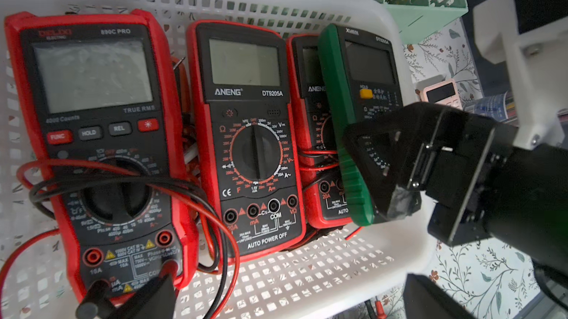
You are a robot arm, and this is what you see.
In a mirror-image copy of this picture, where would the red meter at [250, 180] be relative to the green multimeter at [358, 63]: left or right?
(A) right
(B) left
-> A
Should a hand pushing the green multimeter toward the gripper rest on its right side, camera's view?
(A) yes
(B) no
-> A
